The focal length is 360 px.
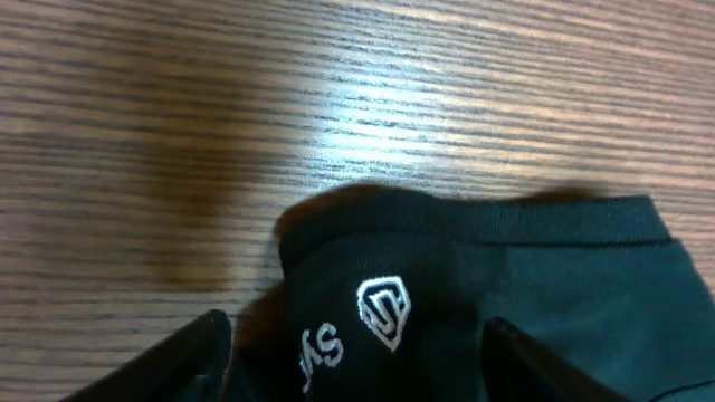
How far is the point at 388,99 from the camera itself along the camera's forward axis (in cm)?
10.8

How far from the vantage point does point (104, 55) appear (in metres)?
0.090

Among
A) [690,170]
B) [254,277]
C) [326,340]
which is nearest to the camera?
[326,340]

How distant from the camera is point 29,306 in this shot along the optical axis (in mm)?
98

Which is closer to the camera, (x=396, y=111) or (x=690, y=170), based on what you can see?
(x=396, y=111)

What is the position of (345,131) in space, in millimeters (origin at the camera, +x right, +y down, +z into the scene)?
(-4, -21, 107)

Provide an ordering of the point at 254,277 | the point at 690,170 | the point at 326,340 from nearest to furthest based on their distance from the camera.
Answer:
the point at 326,340, the point at 254,277, the point at 690,170

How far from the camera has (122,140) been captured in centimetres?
9.5

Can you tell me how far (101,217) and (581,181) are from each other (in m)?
0.153

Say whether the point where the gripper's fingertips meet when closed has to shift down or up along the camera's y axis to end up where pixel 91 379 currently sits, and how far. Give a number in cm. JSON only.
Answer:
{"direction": "down", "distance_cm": 1.8}

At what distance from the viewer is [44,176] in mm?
93

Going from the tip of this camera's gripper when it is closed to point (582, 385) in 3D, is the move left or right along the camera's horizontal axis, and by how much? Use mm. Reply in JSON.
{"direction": "right", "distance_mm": 38}

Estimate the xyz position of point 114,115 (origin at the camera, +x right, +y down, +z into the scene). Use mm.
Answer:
(-63, -22, 93)

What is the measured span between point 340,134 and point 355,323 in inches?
2.08

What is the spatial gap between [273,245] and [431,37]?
0.255 ft

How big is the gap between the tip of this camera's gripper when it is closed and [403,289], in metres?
0.017

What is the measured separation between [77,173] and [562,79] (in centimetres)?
14.7

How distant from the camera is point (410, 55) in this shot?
0.107 m

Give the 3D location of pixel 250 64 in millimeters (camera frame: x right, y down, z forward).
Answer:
(-29, -37, 98)

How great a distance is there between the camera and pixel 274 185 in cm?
10.6

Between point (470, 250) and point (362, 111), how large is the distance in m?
0.053

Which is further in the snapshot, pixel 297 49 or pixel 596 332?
pixel 596 332

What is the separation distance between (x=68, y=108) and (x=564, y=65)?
0.145m

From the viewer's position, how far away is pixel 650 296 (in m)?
0.120

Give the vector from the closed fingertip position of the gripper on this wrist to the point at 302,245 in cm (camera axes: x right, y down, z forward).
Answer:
(-1.5, -2.1, 0.9)

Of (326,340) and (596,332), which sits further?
(596,332)

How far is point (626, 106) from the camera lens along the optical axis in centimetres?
12.6
